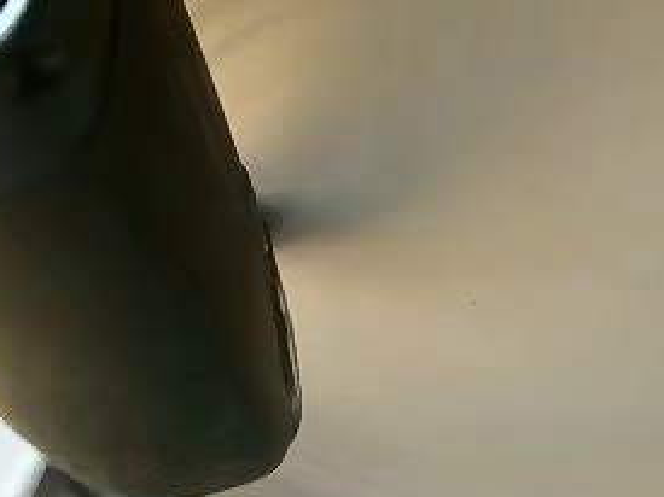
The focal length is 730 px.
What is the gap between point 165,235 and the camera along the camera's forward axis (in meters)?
0.07

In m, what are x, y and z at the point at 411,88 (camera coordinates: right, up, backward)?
(0.012, 0.025, -0.111)

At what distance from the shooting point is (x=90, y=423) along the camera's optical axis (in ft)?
0.26

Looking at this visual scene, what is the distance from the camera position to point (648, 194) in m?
0.13

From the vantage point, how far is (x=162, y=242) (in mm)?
67

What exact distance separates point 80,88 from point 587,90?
0.08m

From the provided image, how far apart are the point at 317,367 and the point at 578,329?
55 mm

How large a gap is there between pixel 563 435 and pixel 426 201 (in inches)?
3.46

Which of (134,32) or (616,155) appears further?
(616,155)

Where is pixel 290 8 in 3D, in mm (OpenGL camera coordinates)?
(-6, 33, -98)

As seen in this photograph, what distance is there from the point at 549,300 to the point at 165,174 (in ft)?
0.34

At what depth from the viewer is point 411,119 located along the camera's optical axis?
0.12m

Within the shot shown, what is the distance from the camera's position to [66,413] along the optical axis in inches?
3.04

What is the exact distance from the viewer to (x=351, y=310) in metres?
0.15

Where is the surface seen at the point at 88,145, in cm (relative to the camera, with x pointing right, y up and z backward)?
(-1.9, 0.8, -5.5)

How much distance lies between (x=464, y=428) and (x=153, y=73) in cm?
14.9

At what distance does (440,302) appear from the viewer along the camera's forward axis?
148mm

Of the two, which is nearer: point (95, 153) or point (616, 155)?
point (95, 153)

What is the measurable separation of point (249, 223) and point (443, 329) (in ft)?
0.27

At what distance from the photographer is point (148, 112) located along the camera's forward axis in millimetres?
59
